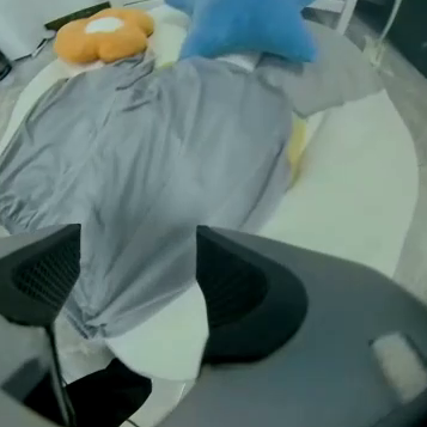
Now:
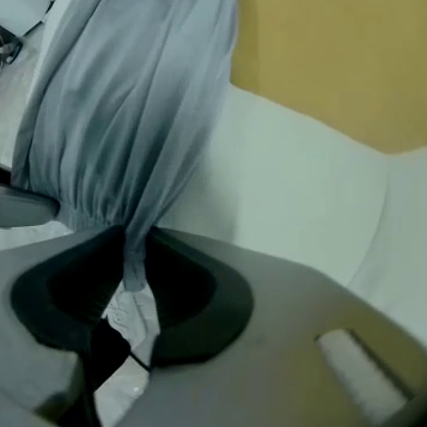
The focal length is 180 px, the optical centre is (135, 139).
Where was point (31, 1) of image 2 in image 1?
[27, 35]
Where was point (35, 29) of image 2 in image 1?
[25, 59]
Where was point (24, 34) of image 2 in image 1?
[15, 59]
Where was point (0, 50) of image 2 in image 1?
out of view
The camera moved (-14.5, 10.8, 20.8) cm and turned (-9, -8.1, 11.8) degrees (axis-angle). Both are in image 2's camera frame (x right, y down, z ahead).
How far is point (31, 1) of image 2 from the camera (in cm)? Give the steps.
In image 1: (27, 35)
Lens distortion: too large to triangulate
Depth by eye ~ 87.6 cm
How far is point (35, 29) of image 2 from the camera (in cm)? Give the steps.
In image 1: (25, 59)
Lens distortion: too large to triangulate
Depth by eye ~ 102.2 cm
